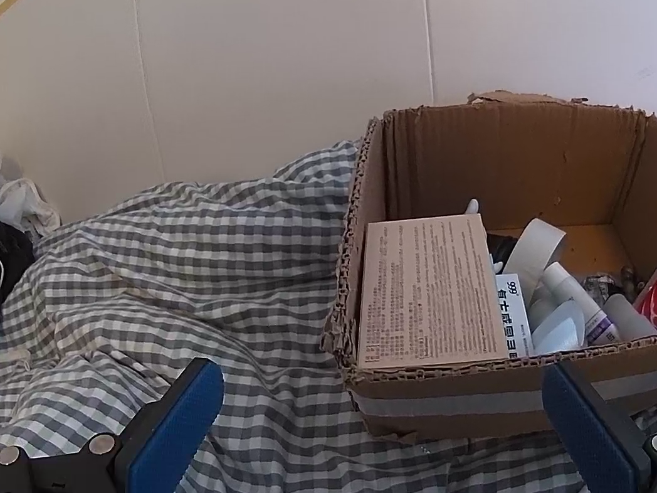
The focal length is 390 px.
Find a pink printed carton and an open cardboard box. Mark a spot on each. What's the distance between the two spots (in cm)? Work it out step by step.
Pink printed carton: pixel (429, 290), depth ~ 20.3 cm
Open cardboard box: pixel (518, 422), depth ~ 20.7 cm
Gap in the image plane ~ 10.1 cm
Depth gap = 20.7 - 20.3 = 0.4 cm
Straight-line distance = sqrt(gap in the image plane**2 + depth gap**2) = sqrt(10.1**2 + 0.4**2) = 10.1 cm
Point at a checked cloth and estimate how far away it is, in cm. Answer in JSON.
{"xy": [247, 274], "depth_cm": 37.4}
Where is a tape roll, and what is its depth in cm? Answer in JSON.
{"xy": [532, 249], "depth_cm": 28.2}
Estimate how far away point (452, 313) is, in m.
0.190
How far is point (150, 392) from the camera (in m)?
0.253
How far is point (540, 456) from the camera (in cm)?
23.2
